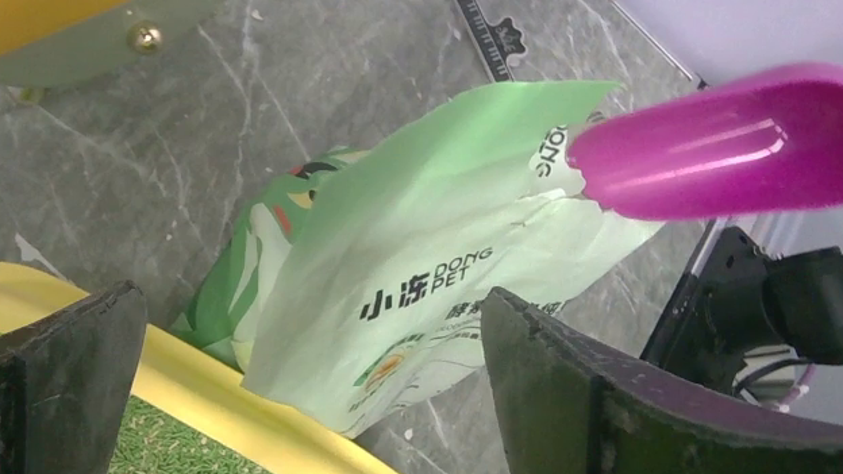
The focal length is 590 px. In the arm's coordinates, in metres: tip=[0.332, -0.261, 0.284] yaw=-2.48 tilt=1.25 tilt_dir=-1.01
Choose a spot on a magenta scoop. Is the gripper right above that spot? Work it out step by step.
Magenta scoop: pixel (780, 141)
Going straight down, the gripper lands at: (261, 333)
Gap right in the picture: about 0.192 m
Gap up in the picture: about 0.077 m
Picture right, in the arm's axes = (cos(yaw), sin(yaw)) = (cos(-2.48), sin(-2.48)) = (-0.789, -0.614)
Picture up, in the arm's axes = (-sin(yaw), cos(yaw)) = (0.614, -0.789)
Move = gap right * picture right + gap up * picture up = 0.192 * (-0.789, -0.614) + 0.077 * (0.614, -0.789) = (-0.104, -0.179) m
Target = tip + move = (0.332, -0.261) + (-0.104, -0.179) = (0.228, -0.440) m
Distance to move = sqrt((-0.104)^2 + (-0.179)^2) = 0.207 m
Lined up (within 0.02 m)? 0.207 >= 0.02, so no
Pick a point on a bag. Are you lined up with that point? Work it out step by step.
Bag: pixel (381, 235)
Going straight down, the gripper lands at: (261, 333)
Gap right in the picture: about 0.031 m
Gap up in the picture: about 0.029 m
Picture right, in the arm's axes = (cos(yaw), sin(yaw)) = (cos(-2.48), sin(-2.48)) = (-0.789, -0.614)
Picture up, in the arm's axes = (-sin(yaw), cos(yaw)) = (0.614, -0.789)
Move = gap right * picture right + gap up * picture up = 0.031 * (-0.789, -0.614) + 0.029 * (0.614, -0.789) = (-0.007, -0.042) m
Target = tip + move = (0.332, -0.261) + (-0.007, -0.042) = (0.325, -0.303) m
Distance to move = sqrt((-0.007)^2 + (-0.042)^2) = 0.043 m
Lined up (within 0.02 m)? 0.043 >= 0.02, so no
